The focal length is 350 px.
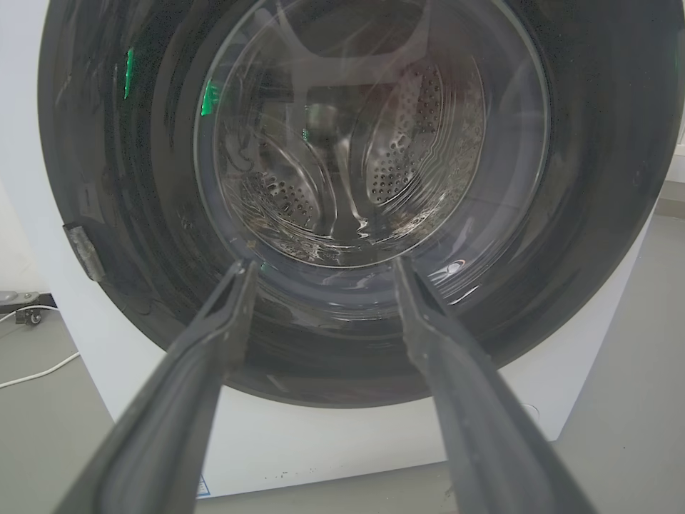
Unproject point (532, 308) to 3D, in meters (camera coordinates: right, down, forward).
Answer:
(0.192, 0.052, 0.357)

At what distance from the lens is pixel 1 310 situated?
914 millimetres

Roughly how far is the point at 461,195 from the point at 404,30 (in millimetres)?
173

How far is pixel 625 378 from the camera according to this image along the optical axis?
2.295 feet

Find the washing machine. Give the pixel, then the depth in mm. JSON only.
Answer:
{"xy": [306, 456], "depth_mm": 480}

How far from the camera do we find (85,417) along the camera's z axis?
0.656 meters

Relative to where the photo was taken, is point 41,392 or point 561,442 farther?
point 41,392

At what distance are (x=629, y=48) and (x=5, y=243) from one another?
4.102ft

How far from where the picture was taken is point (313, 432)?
17.95 inches

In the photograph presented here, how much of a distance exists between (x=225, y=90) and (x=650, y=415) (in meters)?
0.847

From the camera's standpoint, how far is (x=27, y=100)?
0.758ft

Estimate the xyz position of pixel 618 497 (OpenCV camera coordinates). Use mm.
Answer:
(408, 356, 511)

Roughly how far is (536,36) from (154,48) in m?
0.276

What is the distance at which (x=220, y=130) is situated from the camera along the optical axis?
0.936 feet

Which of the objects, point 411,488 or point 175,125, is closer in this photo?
point 175,125

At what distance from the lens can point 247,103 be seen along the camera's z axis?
29.0cm

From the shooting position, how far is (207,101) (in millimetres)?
265

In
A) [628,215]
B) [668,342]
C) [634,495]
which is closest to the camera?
[628,215]
